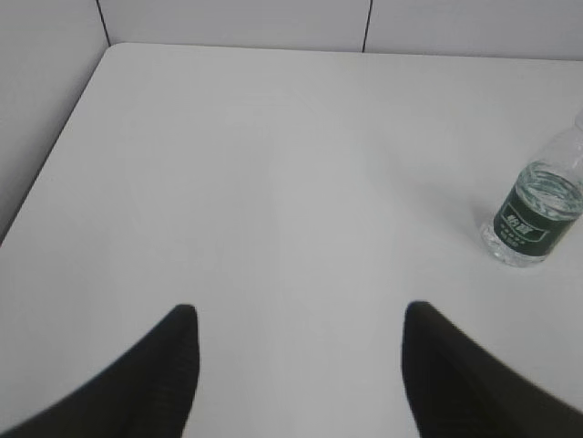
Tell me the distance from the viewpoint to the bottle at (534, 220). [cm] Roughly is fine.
40 centimeters

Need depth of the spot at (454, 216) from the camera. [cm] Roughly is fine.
48 centimeters

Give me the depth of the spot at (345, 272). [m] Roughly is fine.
0.43 meters

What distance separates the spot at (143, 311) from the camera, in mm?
397 millimeters

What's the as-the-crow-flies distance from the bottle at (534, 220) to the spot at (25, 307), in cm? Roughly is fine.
45 centimeters

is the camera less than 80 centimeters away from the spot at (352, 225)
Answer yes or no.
Yes

